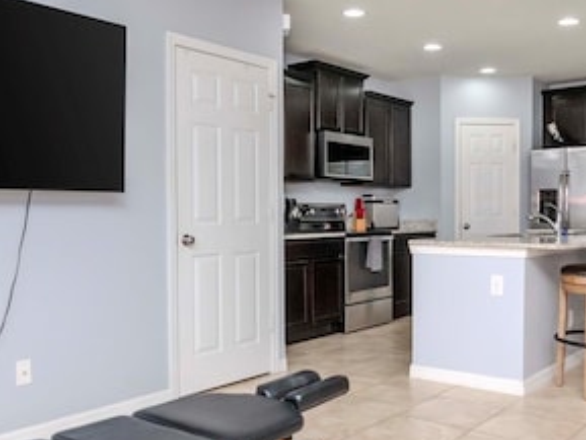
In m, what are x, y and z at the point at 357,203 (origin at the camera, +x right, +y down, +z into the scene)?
(0.66, -0.16, 6.58)

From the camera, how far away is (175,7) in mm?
3850

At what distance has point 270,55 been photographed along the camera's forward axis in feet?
14.6

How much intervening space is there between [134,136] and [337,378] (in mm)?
1785

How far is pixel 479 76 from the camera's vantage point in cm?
719

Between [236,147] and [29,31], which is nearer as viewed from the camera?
[29,31]

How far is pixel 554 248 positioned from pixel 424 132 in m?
3.78

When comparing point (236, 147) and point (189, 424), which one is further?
point (236, 147)

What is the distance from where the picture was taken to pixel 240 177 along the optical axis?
4238mm

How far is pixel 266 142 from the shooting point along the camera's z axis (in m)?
4.42

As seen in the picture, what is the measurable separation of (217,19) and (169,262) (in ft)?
4.95

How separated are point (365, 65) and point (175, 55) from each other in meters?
3.36

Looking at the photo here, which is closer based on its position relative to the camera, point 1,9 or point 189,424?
point 189,424

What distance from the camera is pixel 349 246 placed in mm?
5908

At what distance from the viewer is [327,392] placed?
250 centimetres

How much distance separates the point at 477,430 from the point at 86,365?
1980 millimetres

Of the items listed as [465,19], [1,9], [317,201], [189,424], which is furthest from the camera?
[317,201]

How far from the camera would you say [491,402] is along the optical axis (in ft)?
12.2

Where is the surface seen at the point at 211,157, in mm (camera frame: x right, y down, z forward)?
(-480, -379, 4057)

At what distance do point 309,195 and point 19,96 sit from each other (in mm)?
3867

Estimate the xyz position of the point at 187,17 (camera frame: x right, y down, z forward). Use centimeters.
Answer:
(-60, -118, 392)

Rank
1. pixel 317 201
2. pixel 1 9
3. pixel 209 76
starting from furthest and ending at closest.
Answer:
pixel 317 201 > pixel 209 76 > pixel 1 9

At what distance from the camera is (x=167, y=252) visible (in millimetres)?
3800
